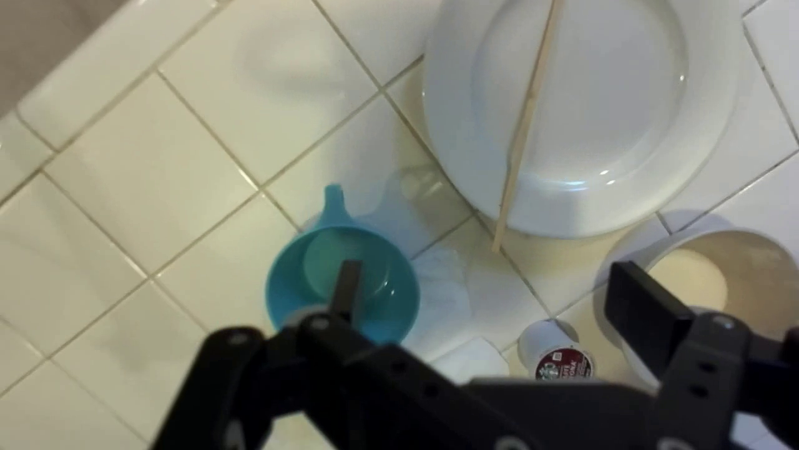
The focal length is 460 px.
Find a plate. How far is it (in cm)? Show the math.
Position in the image: (624, 94)
Edges: (426, 119), (728, 119)
Size in pixels = 728 - 426 = 302 px
Real size ≈ 20.9 cm
Depth = focal length * real size / size in pixels = 460 * 20.9 / 302 = 31.8 cm
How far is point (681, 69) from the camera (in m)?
0.313
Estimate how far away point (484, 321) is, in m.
0.369
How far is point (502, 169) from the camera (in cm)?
32.3
